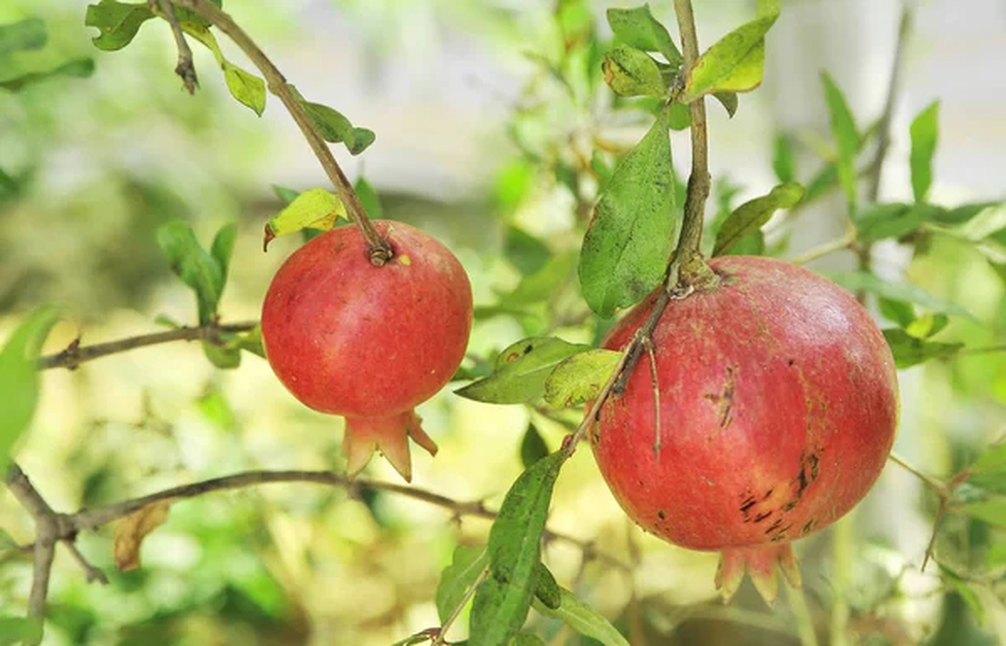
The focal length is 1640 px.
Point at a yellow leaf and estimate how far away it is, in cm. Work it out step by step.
Position in the image: (138, 532)
Edge pixels: (116, 562), (160, 500)
Apparent size = √((160 - 116)² + (562 - 500)²) = 76 px
Real size ≈ 2.5 cm
Distance = focal length · real size / apparent size = 1640 · 2.5 / 76 = 53.9 cm
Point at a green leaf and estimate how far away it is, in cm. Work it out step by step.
Position in the image: (631, 227)
Edge pixels: (604, 316), (664, 113)
Apparent size = √((664 - 604)² + (316 - 113)²) = 212 px
Real size ≈ 5.5 cm
Distance = focal length · real size / apparent size = 1640 · 5.5 / 212 = 42.5 cm
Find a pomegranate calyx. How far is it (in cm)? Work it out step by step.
Position in the image: (384, 442)
Edge pixels: (342, 445), (431, 438)
Apparent size = √((431 - 342)² + (445 - 438)²) = 89 px
Real size ≈ 2.6 cm
Distance = focal length · real size / apparent size = 1640 · 2.6 / 89 = 47.9 cm
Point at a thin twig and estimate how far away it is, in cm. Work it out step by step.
Position in the image: (140, 341)
Edge pixels: (37, 363), (257, 323)
Apparent size = √((257 - 37)² + (363 - 323)²) = 224 px
Real size ≈ 7.3 cm
Distance = focal length · real size / apparent size = 1640 · 7.3 / 224 = 53.4 cm
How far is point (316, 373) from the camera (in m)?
0.442
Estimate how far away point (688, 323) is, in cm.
42.2
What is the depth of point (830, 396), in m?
0.411
